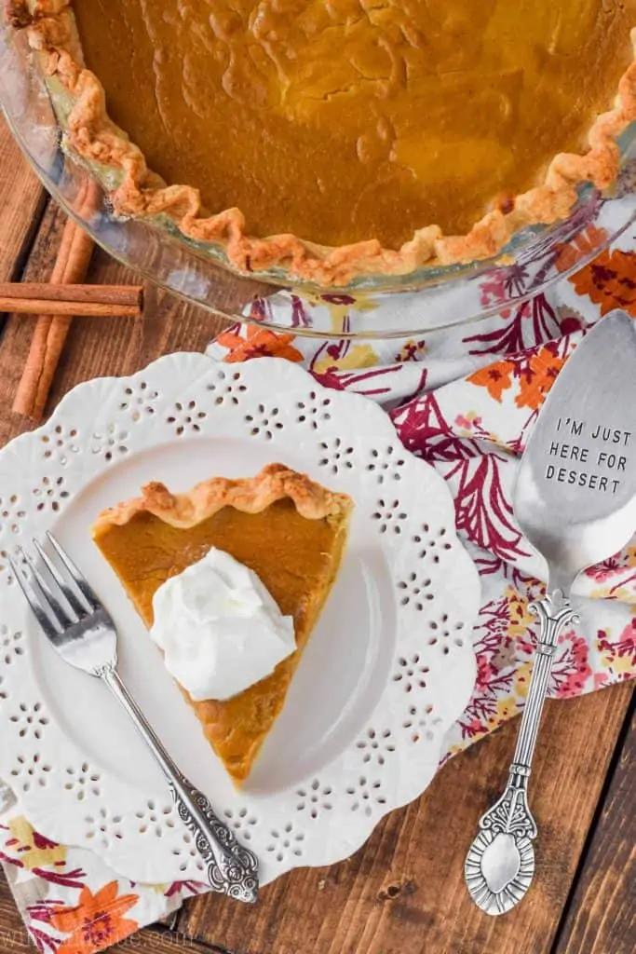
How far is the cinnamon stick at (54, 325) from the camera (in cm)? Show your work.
Opposite edges: (95, 184), (25, 417)
Actual span ≈ 10.0 cm
Apparent span = √((95 − 25)² + (417 − 184)²) = 243 px
Focal length ≈ 2320 px
Distance = focal length × actual span / apparent span = 2320 × 10.0 / 243 = 95.5 cm
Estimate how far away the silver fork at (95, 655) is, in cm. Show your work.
Opposite edges: (25, 548), (257, 896)
Actual span ≈ 16.6 cm
Apparent span = √((257 − 25)² + (896 − 548)²) = 418 px
Distance = focal length × actual span / apparent span = 2320 × 16.6 / 418 = 92.1 cm
